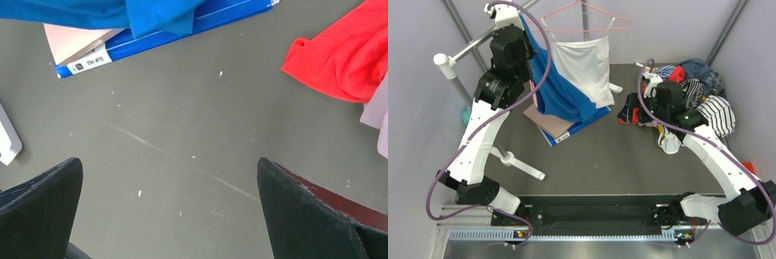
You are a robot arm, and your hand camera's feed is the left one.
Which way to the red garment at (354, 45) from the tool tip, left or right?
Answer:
Confirmed: right.
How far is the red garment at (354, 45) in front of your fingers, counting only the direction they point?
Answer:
Approx. 6.9 in.
